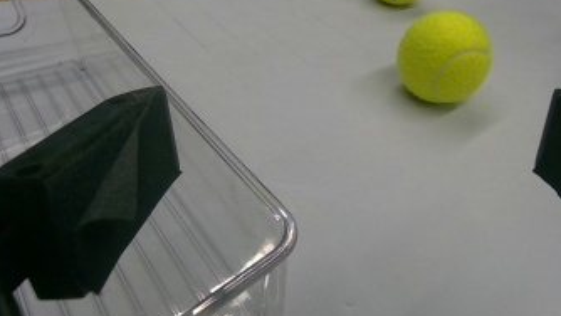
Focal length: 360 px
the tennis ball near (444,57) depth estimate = 23.9 centimetres
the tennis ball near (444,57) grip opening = 6.3 centimetres
